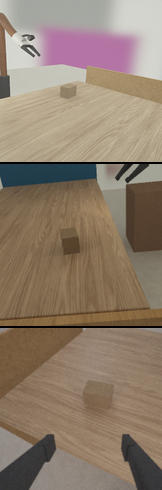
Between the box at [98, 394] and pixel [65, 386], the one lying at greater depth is pixel [65, 386].
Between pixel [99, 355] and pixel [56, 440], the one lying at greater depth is pixel [99, 355].
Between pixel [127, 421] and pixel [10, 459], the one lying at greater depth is pixel [10, 459].
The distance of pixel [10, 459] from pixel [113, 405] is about 119.7cm.
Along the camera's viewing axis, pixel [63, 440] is 36.3cm out.
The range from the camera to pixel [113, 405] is 41.1cm.
